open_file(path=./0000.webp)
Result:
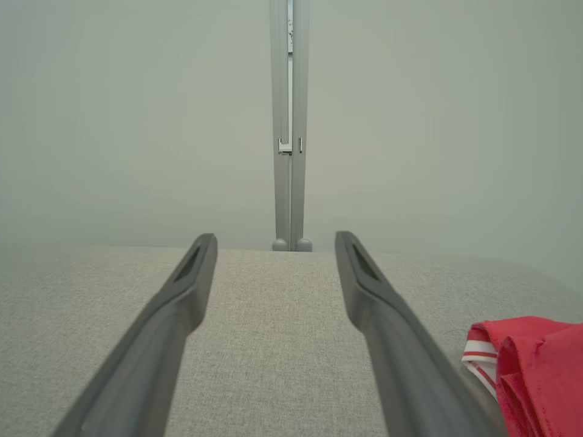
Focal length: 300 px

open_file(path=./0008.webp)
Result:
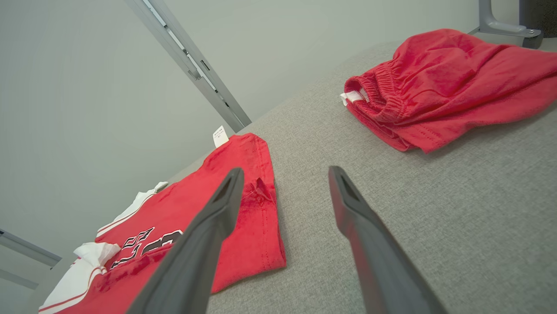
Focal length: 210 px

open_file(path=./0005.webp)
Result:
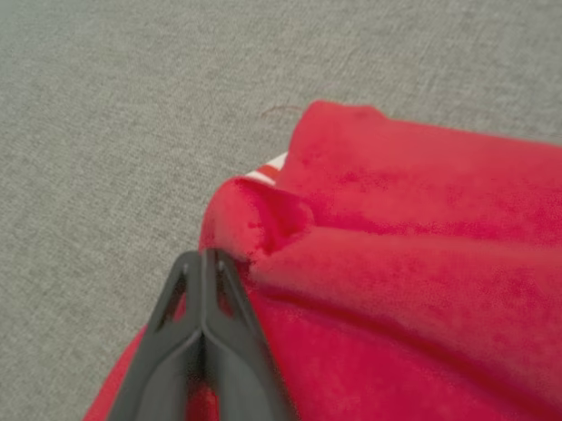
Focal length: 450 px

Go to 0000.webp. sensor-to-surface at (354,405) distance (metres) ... 0.249
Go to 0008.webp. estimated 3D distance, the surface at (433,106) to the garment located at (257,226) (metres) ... 0.201
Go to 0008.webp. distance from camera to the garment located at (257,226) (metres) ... 0.222
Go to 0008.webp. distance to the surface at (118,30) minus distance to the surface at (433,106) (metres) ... 0.384
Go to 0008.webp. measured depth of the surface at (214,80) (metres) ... 0.699
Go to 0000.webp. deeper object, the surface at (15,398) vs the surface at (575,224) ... surface at (575,224)
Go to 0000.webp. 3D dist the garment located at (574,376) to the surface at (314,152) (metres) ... 0.594
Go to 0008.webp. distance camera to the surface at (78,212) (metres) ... 0.806
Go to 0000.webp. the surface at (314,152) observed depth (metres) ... 0.723
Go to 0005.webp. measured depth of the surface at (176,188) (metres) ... 0.140
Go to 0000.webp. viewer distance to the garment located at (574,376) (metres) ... 0.209
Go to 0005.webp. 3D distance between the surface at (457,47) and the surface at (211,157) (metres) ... 0.079
